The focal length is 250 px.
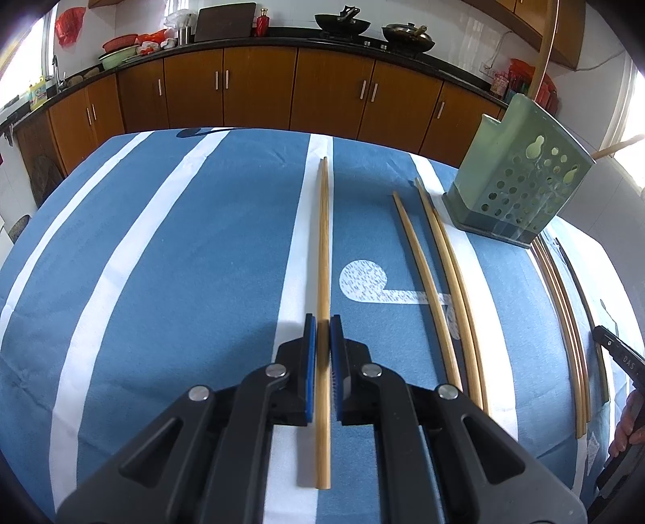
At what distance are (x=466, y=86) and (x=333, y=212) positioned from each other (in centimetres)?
140.2

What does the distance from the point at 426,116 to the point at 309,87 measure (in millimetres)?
651

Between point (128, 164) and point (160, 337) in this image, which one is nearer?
point (160, 337)

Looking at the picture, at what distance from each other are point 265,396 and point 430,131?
150.1cm

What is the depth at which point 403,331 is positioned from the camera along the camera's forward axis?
0.453 feet

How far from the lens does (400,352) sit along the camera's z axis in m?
0.129

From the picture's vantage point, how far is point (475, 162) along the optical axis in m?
0.185

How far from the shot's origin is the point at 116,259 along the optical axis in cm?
13.4

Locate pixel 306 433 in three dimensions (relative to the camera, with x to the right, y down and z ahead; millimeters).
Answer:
(-7, 79, 96)

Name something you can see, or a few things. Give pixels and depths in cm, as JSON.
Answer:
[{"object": "green holder", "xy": [520, 177], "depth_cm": 15.9}, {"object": "chopstick", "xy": [323, 250], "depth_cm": 16.4}, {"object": "tablecloth", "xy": [182, 262], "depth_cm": 14.4}]

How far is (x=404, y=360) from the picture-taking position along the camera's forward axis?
0.127m

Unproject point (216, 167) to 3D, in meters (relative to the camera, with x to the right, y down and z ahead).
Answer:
(-0.104, -0.095, 0.217)

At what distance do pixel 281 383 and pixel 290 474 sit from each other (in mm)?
58

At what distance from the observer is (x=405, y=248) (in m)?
0.183

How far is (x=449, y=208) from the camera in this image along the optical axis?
0.749ft

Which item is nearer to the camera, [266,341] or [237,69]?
[266,341]

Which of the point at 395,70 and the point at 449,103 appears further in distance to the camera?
the point at 449,103

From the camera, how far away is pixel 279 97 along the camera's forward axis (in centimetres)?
107.0
